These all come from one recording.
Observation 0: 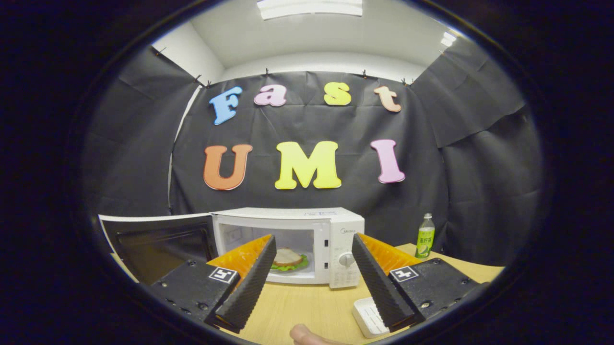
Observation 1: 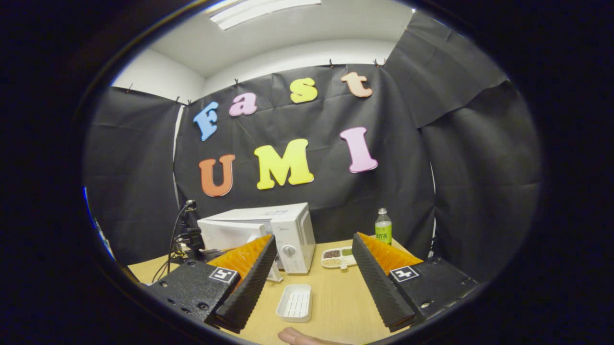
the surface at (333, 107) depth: 88.7cm
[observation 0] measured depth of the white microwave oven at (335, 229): 33.4cm
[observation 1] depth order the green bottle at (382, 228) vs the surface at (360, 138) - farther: the surface at (360, 138)
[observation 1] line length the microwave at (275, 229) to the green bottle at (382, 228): 37.6cm
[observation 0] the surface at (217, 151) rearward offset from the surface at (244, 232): 21.4cm
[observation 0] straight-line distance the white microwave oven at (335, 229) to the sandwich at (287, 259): 21.3cm
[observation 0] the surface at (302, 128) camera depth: 87.5cm
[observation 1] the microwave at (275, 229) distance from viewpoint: 44.3cm
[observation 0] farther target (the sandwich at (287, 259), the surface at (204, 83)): the surface at (204, 83)
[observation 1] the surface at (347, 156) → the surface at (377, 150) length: 19.0cm
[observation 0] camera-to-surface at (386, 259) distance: 9.0cm
